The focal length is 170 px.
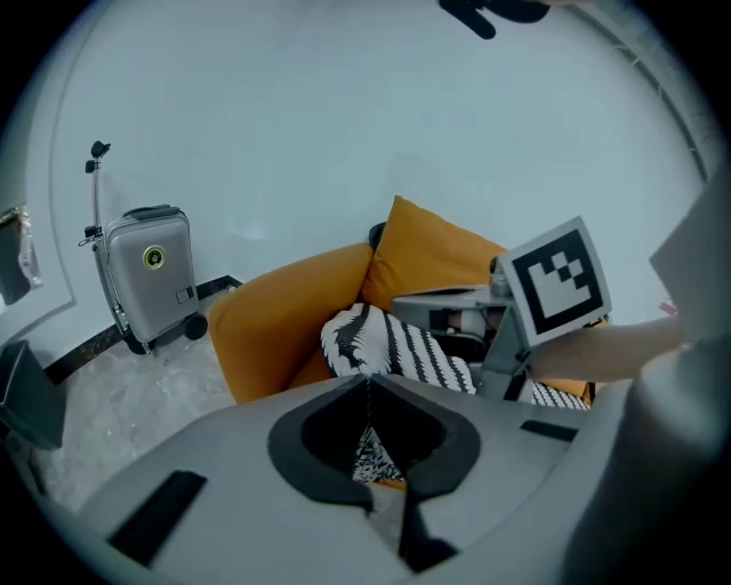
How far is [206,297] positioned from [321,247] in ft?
2.486

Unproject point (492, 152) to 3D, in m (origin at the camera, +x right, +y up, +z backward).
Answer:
(0.419, 0.468, -0.401)

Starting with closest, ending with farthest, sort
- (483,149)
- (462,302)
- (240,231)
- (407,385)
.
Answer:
1. (407,385)
2. (462,302)
3. (483,149)
4. (240,231)

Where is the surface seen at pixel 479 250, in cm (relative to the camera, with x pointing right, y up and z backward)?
(41.5, 15.6, -56.4)

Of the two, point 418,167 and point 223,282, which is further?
point 223,282

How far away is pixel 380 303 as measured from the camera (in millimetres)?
580

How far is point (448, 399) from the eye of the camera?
7.0 centimetres

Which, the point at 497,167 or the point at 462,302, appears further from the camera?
the point at 497,167

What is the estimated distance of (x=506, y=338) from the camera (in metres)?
0.102

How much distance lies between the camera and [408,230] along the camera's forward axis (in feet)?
1.901

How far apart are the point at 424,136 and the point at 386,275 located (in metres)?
0.506

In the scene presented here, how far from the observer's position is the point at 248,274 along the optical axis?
3.092ft

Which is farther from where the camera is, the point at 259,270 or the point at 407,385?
the point at 259,270

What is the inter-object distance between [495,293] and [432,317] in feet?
0.183

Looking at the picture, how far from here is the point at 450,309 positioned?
0.443 ft

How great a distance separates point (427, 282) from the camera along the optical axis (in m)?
0.566

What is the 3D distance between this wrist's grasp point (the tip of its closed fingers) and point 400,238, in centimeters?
54.9

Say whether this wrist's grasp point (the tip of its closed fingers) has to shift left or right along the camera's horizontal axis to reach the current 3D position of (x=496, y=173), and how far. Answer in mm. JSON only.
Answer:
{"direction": "right", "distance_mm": 429}

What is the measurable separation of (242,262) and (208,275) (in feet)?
0.720

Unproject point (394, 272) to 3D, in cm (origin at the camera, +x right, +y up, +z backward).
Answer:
(9.4, 6.9, -57.6)

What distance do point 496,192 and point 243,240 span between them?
1.202m

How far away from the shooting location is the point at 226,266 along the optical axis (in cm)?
85.4

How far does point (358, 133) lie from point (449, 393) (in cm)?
76.5

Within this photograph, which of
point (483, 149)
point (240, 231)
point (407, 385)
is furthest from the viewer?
point (240, 231)

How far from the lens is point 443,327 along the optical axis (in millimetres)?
143

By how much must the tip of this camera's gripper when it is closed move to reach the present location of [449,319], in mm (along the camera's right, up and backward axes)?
(63, 30, -30)
